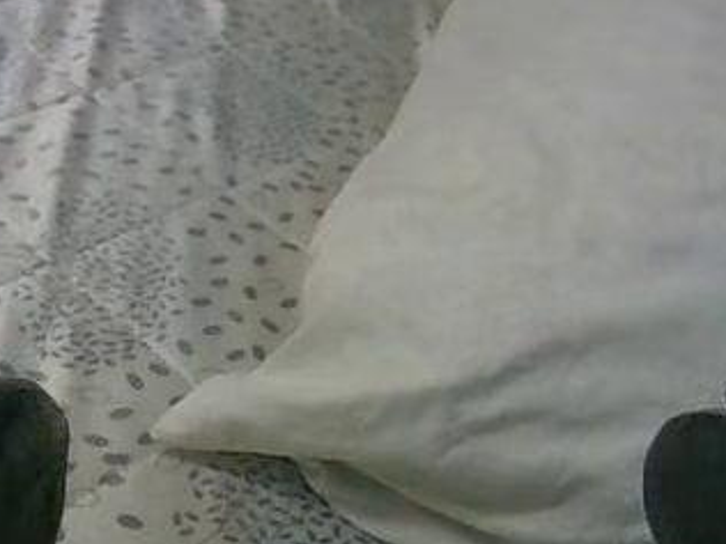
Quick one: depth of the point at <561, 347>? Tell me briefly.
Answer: Close to 0.270 metres.
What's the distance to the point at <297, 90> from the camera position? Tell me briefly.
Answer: 0.536 metres or so.
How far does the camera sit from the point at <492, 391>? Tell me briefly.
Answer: The depth is 0.271 metres.
